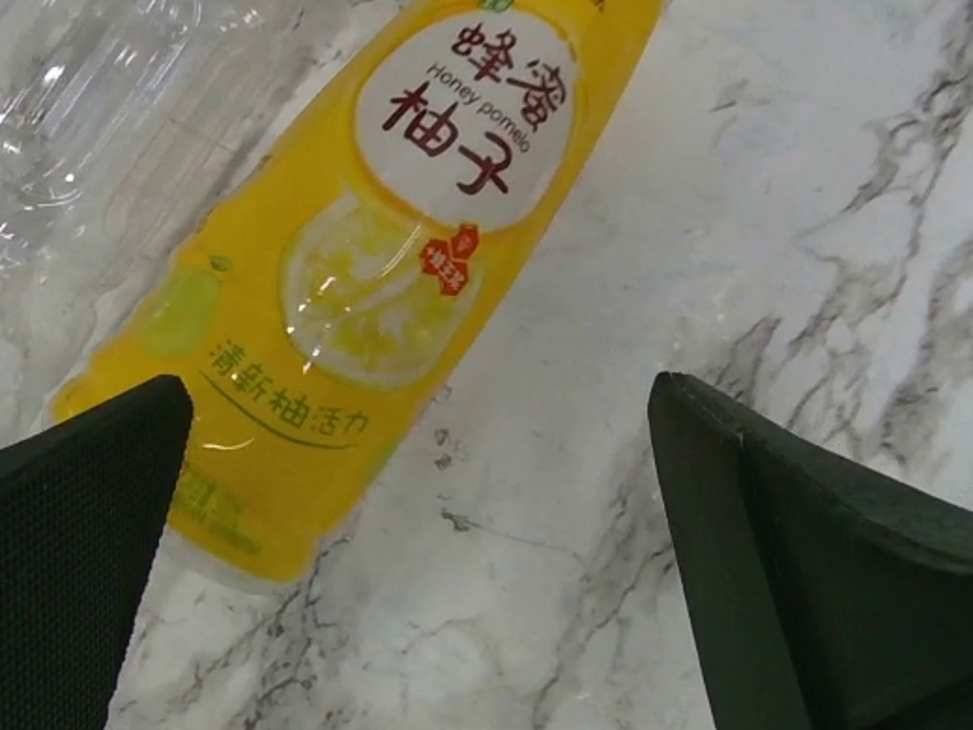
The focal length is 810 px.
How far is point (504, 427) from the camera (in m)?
0.231
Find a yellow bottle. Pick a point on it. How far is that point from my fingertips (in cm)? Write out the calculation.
Where the fingertips would meet: at (416, 392), depth ~ 14.9 cm
Yellow bottle: at (313, 317), depth ~ 15.9 cm
Ahead = object depth - fingertip depth = 15.9 - 14.9 = 1.0 cm
Right of the fingertips ~ -2.1 cm
Down from the fingertips ~ -1.3 cm
Straight-line distance = sqrt(ahead**2 + right**2 + down**2) = sqrt(1.0**2 + (-2.1)**2 + (-1.3)**2) = 2.7 cm
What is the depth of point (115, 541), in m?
0.117
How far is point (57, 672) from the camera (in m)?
0.100
